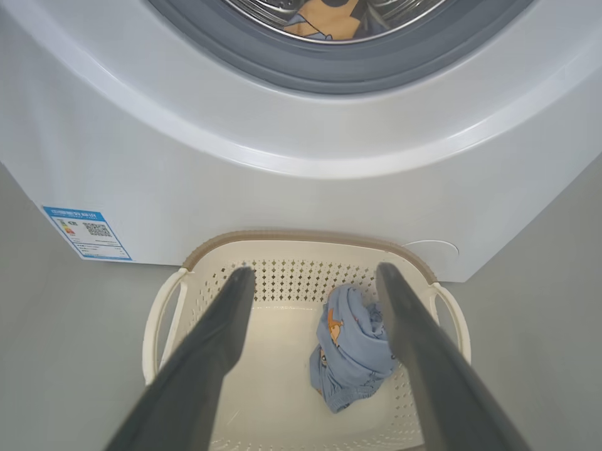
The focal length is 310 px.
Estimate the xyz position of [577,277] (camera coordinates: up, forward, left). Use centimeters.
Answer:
(-9.8, 52.4, -51.2)

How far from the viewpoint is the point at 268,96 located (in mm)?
249

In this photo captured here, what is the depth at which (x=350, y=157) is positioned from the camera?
29.4 centimetres

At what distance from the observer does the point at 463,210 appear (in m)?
0.34

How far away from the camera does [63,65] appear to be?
21.7 centimetres

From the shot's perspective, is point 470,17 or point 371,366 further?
point 371,366

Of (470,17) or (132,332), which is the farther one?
(132,332)

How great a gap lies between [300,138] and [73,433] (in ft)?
1.26

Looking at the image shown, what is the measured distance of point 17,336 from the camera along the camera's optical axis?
379mm

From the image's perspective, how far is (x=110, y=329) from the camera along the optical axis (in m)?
0.40

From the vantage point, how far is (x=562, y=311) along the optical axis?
480 mm

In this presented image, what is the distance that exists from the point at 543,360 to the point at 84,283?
65.9 centimetres

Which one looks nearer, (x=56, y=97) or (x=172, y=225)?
(x=56, y=97)

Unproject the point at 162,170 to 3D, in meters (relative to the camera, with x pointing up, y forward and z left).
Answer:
(0.051, 0.294, 0.127)

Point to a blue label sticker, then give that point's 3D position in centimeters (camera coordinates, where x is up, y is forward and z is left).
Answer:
[86,232], at (-0.9, 37.7, 25.1)

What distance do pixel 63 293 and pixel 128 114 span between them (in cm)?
29.9

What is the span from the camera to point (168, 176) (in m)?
0.30

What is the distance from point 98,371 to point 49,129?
0.27 meters
